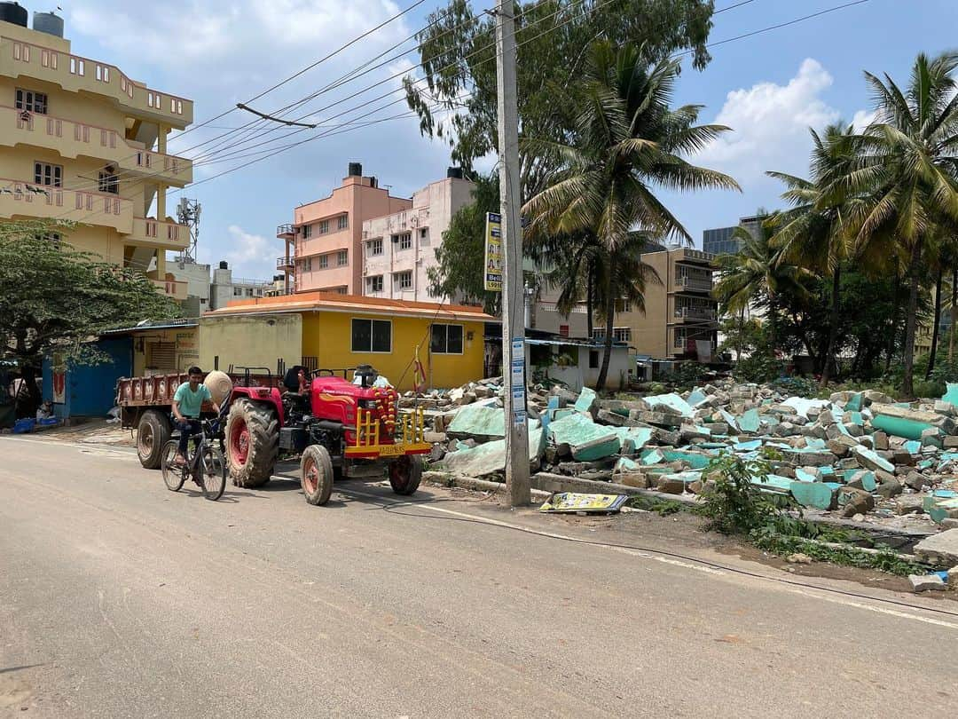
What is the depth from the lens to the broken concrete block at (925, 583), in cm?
622.7
